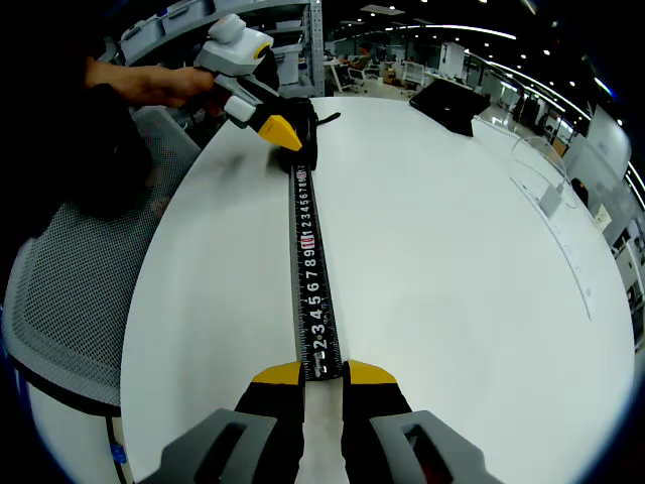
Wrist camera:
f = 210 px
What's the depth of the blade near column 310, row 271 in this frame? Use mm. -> I'd estimate 152 millimetres.
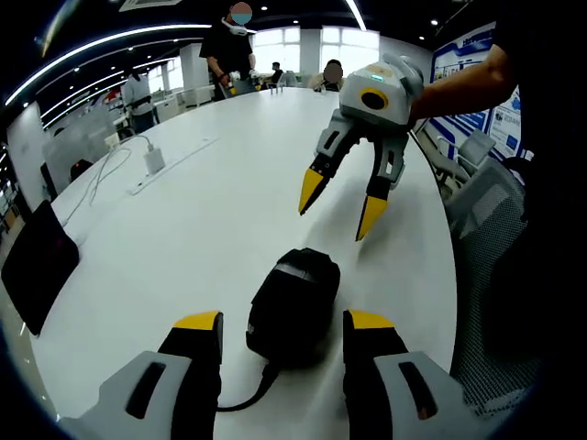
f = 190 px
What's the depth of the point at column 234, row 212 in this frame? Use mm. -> I'd estimate 279 millimetres.
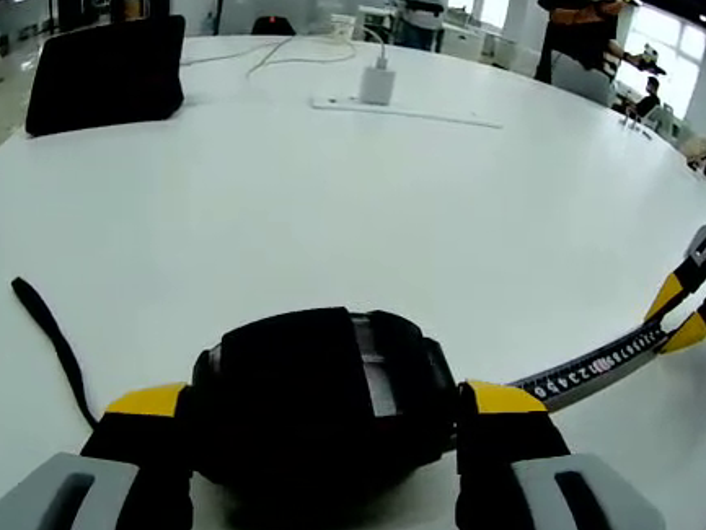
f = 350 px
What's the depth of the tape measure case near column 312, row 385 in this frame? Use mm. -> I'd estimate 77 millimetres.
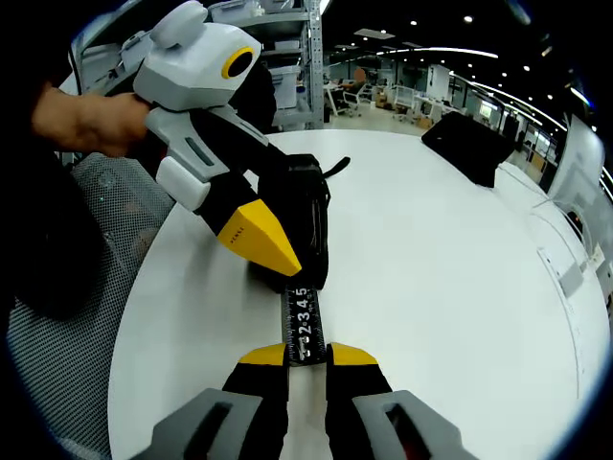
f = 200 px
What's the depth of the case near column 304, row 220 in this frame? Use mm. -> I'd estimate 124 millimetres.
